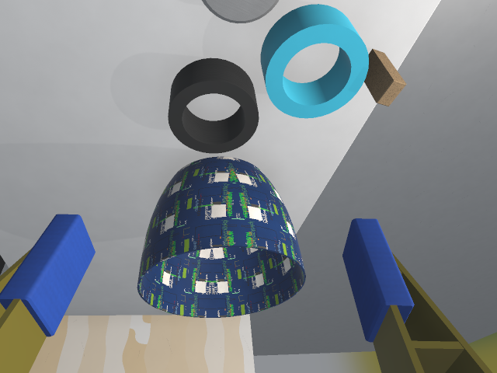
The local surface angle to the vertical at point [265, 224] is 2°.
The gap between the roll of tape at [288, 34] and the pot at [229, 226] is 111 mm.
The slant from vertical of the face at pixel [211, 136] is 0°.
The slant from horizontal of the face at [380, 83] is 90°.
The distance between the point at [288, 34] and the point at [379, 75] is 120 mm.
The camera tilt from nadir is 50°.
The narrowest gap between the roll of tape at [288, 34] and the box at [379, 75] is 15 mm.
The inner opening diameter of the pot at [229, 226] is 226 mm.
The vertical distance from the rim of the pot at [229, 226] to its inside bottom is 172 mm.
